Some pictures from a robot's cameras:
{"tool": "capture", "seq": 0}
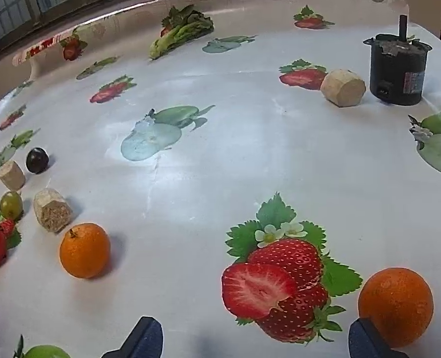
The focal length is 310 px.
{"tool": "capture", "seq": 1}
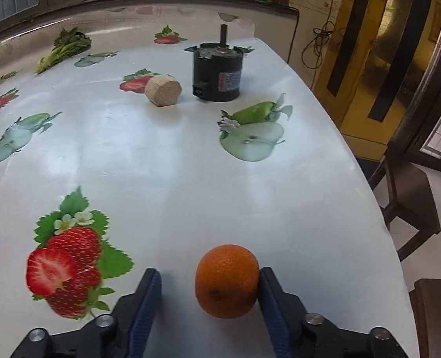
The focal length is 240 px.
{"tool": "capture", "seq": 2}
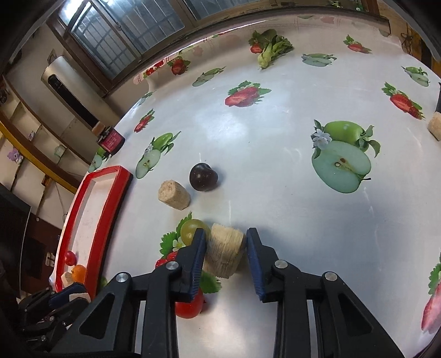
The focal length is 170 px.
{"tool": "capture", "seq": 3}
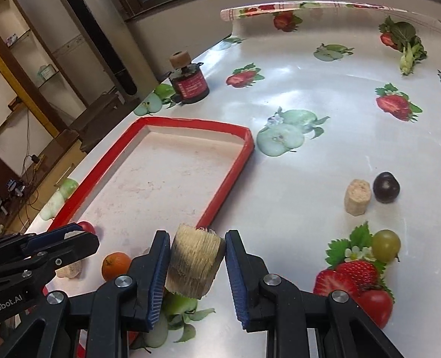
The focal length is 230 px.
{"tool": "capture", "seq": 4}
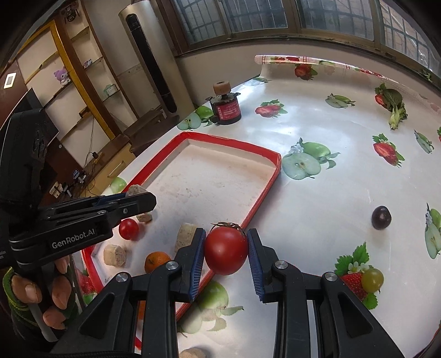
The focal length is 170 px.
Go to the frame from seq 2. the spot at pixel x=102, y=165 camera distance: 0.37 m
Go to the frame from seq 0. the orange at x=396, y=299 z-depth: 0.10 m
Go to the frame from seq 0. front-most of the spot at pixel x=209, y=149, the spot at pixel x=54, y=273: the spot at pixel x=54, y=273
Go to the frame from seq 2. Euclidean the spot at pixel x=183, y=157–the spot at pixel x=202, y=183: 0.08 m
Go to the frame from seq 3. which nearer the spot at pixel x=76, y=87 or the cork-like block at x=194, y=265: the cork-like block at x=194, y=265
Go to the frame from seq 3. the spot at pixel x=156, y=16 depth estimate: 1.46 m
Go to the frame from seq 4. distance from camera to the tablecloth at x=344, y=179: 0.20 m
